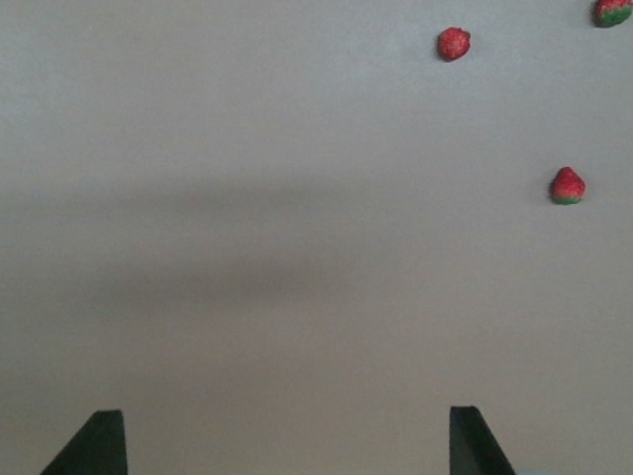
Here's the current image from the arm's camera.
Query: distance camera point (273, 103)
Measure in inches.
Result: 23.0 in
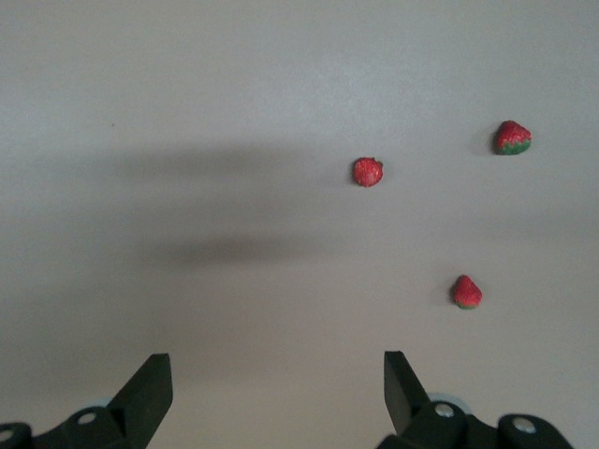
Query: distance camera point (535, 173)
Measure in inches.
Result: 16.2 in
